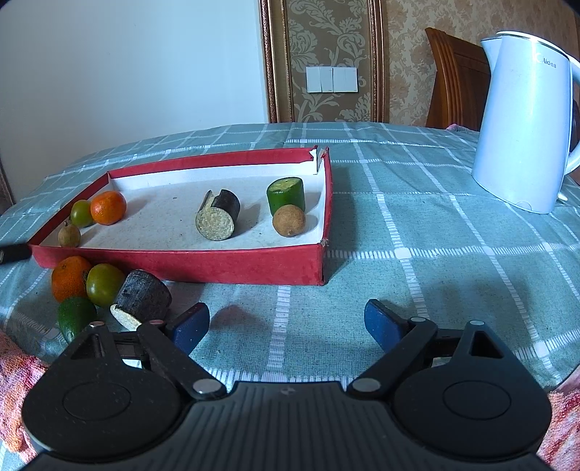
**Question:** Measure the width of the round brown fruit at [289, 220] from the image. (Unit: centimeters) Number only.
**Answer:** 2.6

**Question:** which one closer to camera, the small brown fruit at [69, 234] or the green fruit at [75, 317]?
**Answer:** green fruit

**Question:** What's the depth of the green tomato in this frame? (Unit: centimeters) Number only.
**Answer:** 15.6

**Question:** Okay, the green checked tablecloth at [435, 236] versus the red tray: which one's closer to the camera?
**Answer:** red tray

